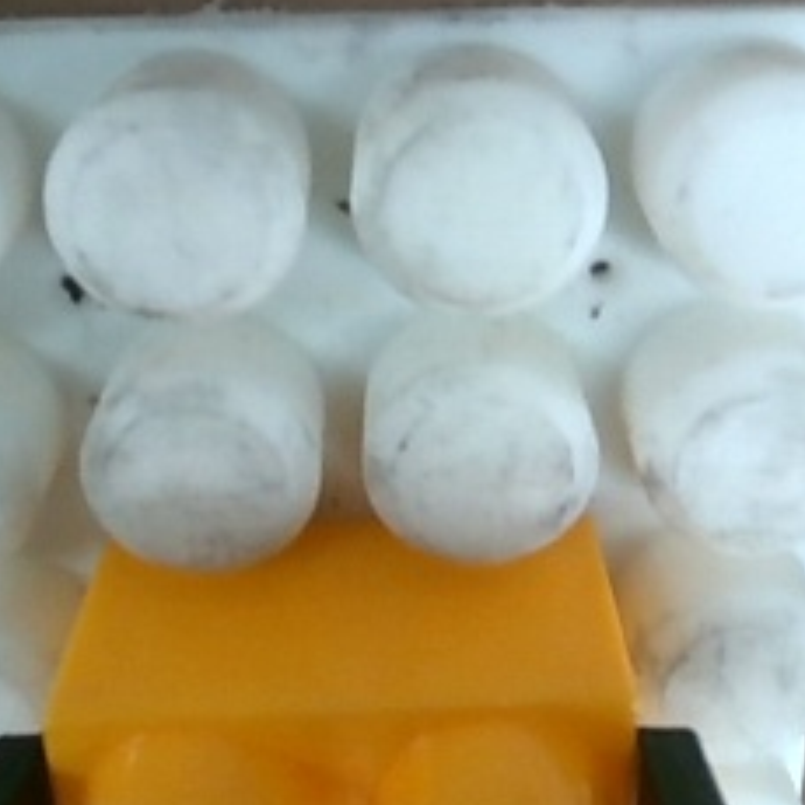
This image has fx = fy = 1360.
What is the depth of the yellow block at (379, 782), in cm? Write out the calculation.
True size ≈ 6.1 cm
Edges: (54, 782), (635, 782)
Size in the image = 635 - 54 = 581 px
Distance from the camera = focal length × true size / size in the image = 1360 × 6.1 / 581 = 14.3 cm
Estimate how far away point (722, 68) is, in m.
0.148
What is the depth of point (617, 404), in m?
0.170
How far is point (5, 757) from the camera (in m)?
0.147
